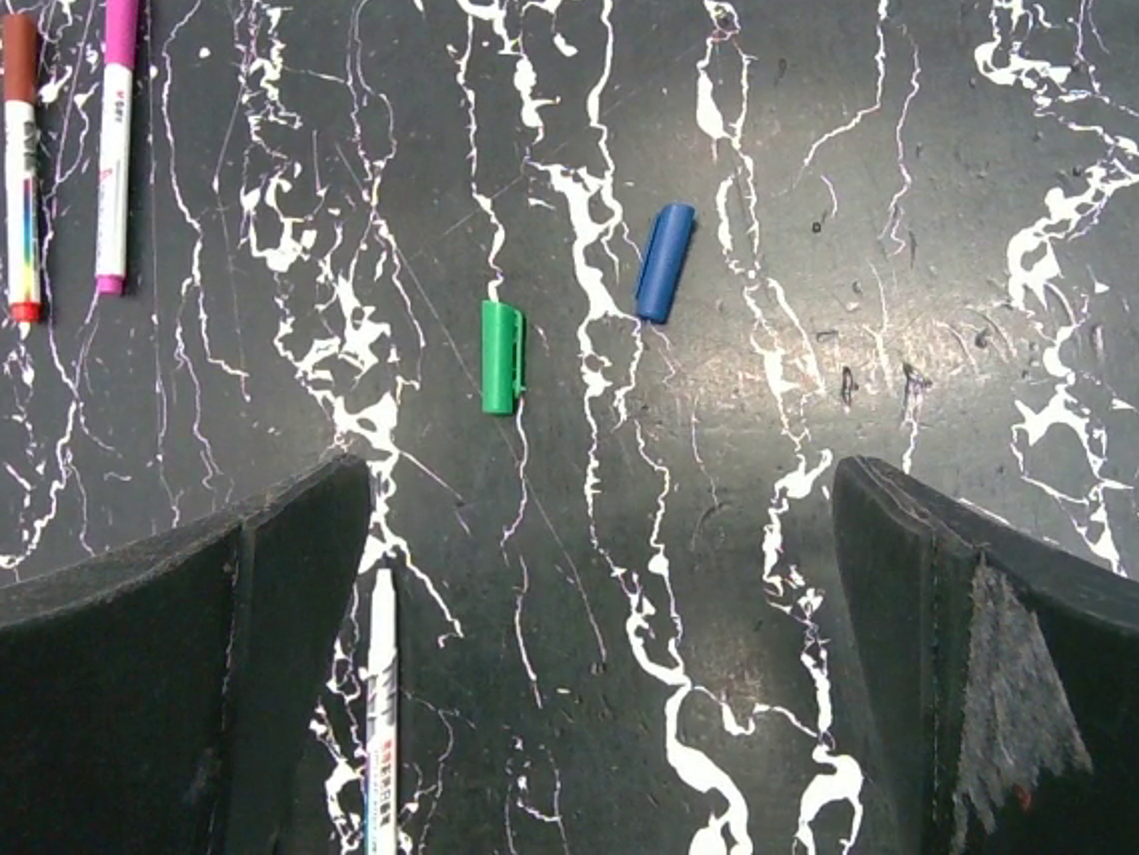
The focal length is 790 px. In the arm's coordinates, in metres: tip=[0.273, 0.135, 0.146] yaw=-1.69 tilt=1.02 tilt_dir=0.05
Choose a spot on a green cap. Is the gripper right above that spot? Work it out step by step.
Green cap: pixel (501, 319)
Going straight down, the gripper lands at: (708, 472)
Gap right in the image ≈ -0.073 m
Gap up in the image ≈ 0.056 m
Image right, in the arm's axes = (cos(yaw), sin(yaw)) = (cos(-1.69), sin(-1.69)) = (-0.119, -0.993)
Image up, in the arm's axes = (-sin(yaw), cos(yaw)) = (0.993, -0.119)
Move = gap right × image right + gap up × image up = -0.073 × (-0.119, -0.993) + 0.056 × (0.993, -0.119) = (0.064, 0.066) m
Goal = tip + move = (0.273, 0.135) + (0.064, 0.066) = (0.337, 0.201) m
Distance to move = √(0.064² + 0.066²) = 0.092 m
Lined up (within 0.02 m)? 0.092 ≥ 0.02, so no
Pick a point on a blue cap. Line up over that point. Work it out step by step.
Blue cap: pixel (673, 225)
Going straight down, the gripper lands at: (708, 472)
Gap right in the image ≈ -0.008 m
Gap up in the image ≈ 0.087 m
Image right, in the arm's axes = (cos(yaw), sin(yaw)) = (cos(-1.69), sin(-1.69)) = (-0.119, -0.993)
Image up, in the arm's axes = (-sin(yaw), cos(yaw)) = (0.993, -0.119)
Move = gap right × image right + gap up × image up = -0.008 × (-0.119, -0.993) + 0.087 × (0.993, -0.119) = (0.087, -0.002) m
Goal = tip + move = (0.273, 0.135) + (0.087, -0.002) = (0.360, 0.133) m
Distance to move = √(0.087² + (-0.002)²) = 0.087 m
Lined up before moving (within 0.02 m)? 0.087 ≥ 0.02, so no
